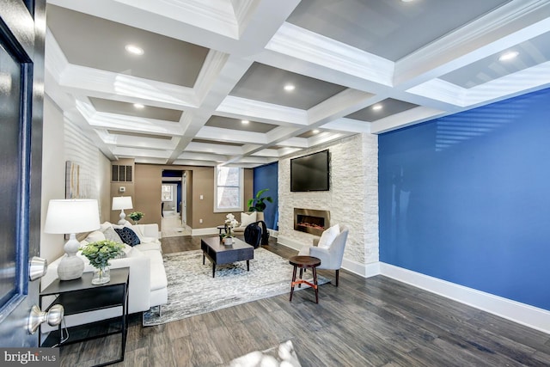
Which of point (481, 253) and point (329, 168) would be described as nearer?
point (481, 253)

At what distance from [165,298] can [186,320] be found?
0.35 m

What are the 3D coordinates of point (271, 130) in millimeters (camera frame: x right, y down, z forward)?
(-78, -1075, 4930)

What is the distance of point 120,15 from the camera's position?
153 centimetres

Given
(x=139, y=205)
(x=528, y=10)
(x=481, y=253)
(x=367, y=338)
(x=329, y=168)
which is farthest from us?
(x=139, y=205)

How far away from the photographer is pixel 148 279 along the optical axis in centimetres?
272

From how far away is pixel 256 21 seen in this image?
5.24 feet

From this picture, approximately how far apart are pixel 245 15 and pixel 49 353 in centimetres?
191

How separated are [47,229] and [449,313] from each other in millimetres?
4437

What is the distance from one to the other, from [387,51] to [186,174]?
860 centimetres

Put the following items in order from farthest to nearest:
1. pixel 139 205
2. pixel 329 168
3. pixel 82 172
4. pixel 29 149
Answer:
pixel 139 205, pixel 329 168, pixel 82 172, pixel 29 149

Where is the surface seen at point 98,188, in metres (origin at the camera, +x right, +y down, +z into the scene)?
(-3.77, 0.11, 5.21)

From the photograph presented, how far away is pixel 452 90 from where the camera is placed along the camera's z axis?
3.02m

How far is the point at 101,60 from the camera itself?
236 cm

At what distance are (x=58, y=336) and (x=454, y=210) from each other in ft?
16.5

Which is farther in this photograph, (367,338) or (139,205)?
(139,205)

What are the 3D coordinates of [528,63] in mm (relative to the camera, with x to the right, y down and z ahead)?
(2571, -1218, 2473)

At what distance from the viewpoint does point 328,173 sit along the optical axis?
207 inches

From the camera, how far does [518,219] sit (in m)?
2.88

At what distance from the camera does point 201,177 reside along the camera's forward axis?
8.68m

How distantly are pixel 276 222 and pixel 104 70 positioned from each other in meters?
6.11

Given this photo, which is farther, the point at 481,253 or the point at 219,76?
the point at 481,253

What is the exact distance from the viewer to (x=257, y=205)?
7.88m
